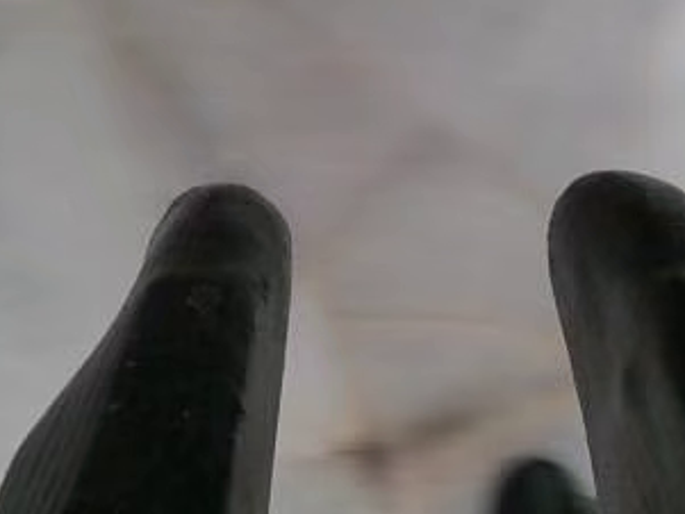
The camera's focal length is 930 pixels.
**Question:** Which one is farther, camera-wise: the surface at [460, 442] or the surface at [155, 48]?
**Answer:** The surface at [155, 48] sits farther back.

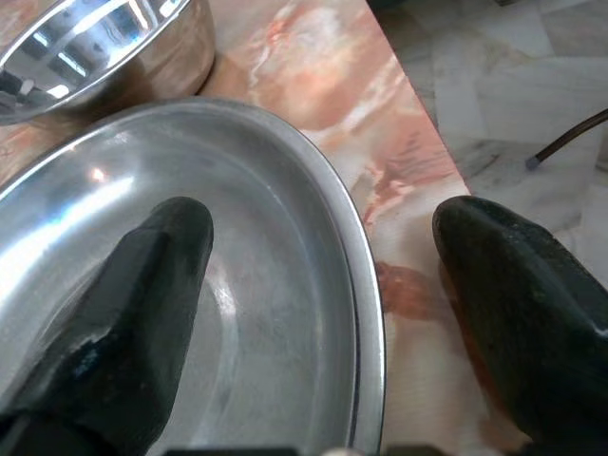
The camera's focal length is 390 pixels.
**Question:** Which one is farther, camera-wise: the surface at [571, 20] or the surface at [366, 410]?
**Answer:** The surface at [571, 20] sits farther back.

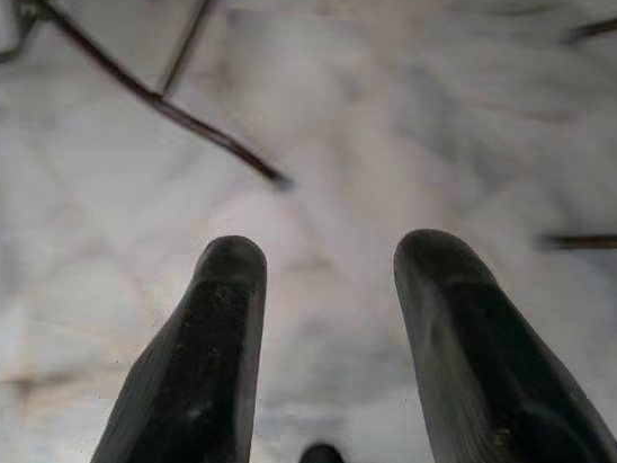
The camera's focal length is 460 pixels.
**Question:** Which one is farther, camera-wise: the surface at [169, 256] or the surface at [367, 19]?
**Answer:** The surface at [367, 19] sits farther back.

